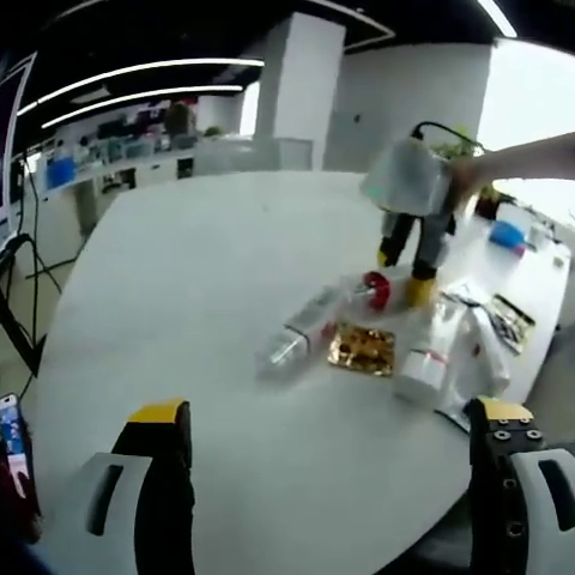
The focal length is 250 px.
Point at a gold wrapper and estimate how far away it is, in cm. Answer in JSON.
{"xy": [359, 347], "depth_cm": 24.9}
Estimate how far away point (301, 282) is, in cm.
33.3
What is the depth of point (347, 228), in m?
0.52
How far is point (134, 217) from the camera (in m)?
0.48
